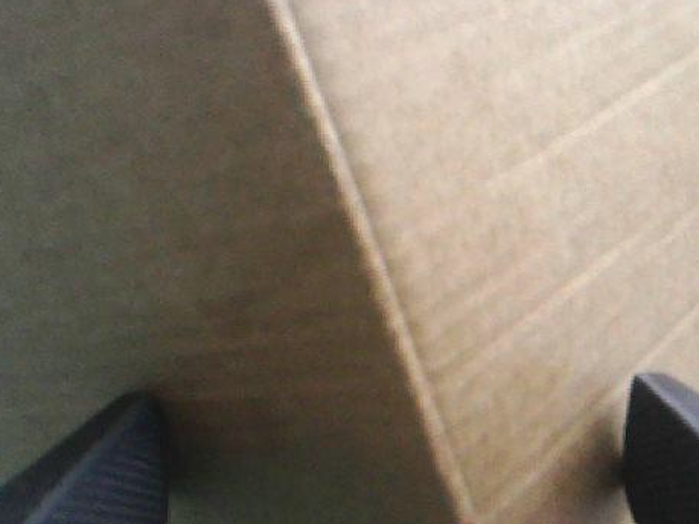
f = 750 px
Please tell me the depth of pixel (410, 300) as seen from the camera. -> 3.6 in
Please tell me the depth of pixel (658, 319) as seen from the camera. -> 5.5 in
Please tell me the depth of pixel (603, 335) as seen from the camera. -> 4.9 in
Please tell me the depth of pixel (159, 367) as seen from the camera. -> 4.7 in
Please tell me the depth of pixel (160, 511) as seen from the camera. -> 4.6 in
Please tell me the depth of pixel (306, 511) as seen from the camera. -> 4.5 in
